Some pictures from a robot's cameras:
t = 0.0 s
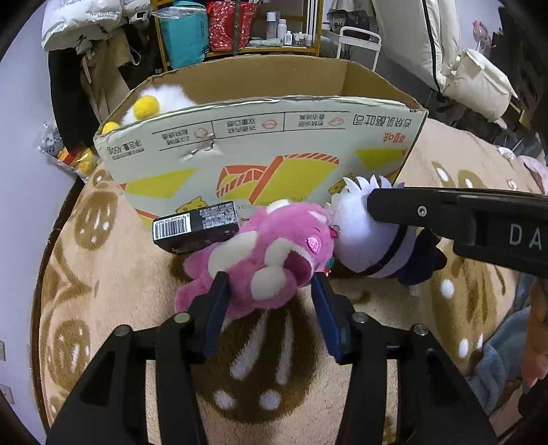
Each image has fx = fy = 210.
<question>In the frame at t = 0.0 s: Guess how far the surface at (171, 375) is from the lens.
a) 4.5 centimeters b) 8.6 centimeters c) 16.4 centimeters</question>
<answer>a</answer>
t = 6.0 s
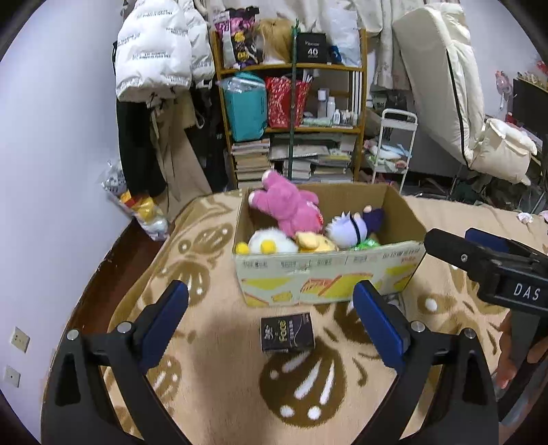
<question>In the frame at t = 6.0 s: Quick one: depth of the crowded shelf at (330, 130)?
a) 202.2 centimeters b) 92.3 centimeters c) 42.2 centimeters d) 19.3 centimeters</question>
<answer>b</answer>
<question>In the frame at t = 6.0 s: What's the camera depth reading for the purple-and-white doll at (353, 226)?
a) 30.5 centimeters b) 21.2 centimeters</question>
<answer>a</answer>
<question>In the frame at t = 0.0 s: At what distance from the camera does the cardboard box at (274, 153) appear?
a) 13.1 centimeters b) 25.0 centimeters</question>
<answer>a</answer>
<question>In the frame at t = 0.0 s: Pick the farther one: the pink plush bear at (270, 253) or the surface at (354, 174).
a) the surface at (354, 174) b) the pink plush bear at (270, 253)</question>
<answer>a</answer>
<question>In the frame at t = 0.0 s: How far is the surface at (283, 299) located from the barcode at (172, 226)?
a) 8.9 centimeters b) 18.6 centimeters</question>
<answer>a</answer>
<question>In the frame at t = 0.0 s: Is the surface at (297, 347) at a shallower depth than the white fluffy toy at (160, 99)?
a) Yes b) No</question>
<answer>b</answer>
